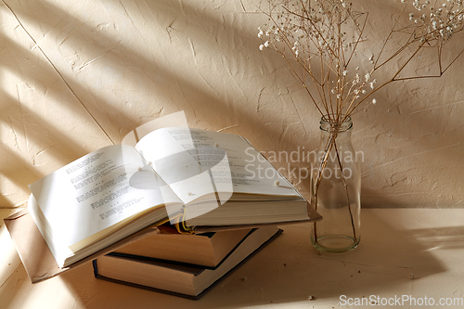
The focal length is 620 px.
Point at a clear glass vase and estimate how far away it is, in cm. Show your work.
Location: (336, 189)
Edges: (332, 117), (336, 252)
Size in the image = sqrt((336 - 332)^2 + (252 - 117)^2) = 135 px
True size ≈ 15.7 cm
Depth = focal length * true size / size in the image = 620 * 15.7 / 135 = 72.1 cm
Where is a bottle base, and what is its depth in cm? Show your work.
Location: (335, 243)
Edges: (313, 244), (358, 243)
Size in the image = sqrt((358 - 313)^2 + (244 - 243)^2) = 45 px
True size ≈ 5.3 cm
Depth = focal length * true size / size in the image = 620 * 5.3 / 45 = 73.0 cm
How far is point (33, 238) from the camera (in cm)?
66.3
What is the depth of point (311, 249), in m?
0.730
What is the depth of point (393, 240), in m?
0.737
